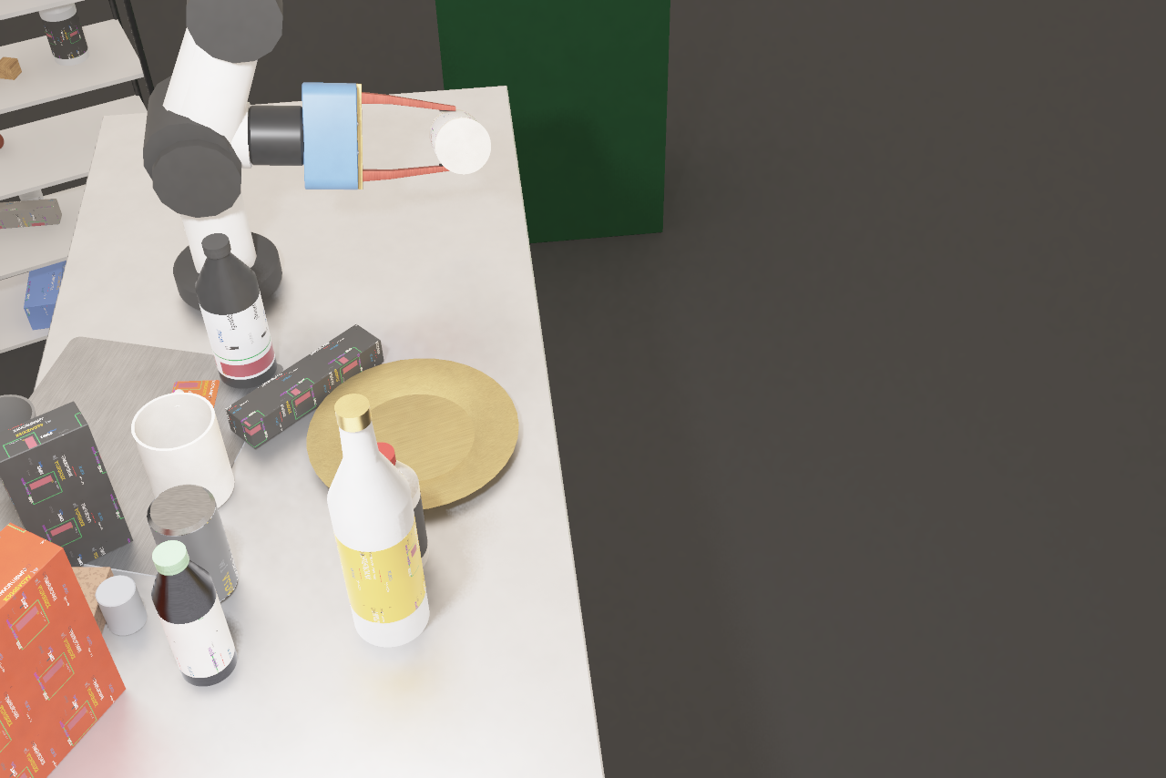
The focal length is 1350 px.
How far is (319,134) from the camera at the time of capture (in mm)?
1607

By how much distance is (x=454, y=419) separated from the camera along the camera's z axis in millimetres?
1560

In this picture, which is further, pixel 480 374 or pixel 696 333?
pixel 696 333

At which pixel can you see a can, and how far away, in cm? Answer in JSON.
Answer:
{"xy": [196, 530], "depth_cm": 129.9}

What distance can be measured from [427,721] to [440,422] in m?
0.393

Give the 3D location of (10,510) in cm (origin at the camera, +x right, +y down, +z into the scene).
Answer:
(-62.5, 13.3, 147.2)

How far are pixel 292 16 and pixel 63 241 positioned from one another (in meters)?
1.356

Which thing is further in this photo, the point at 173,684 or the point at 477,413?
the point at 477,413

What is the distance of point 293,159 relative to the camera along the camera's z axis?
1.612 meters

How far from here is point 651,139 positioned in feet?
9.924

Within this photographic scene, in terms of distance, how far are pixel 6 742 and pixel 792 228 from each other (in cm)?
238.1

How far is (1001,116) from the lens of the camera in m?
3.551

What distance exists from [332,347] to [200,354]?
0.578ft

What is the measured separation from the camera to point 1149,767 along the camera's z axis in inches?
86.11

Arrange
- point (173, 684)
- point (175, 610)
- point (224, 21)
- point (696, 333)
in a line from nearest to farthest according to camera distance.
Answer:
point (175, 610), point (173, 684), point (224, 21), point (696, 333)

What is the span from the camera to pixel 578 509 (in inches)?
102.30

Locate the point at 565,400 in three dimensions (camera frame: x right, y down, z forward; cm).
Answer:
(-3.7, 2.4, 281.4)

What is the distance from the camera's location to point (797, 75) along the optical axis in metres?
3.711
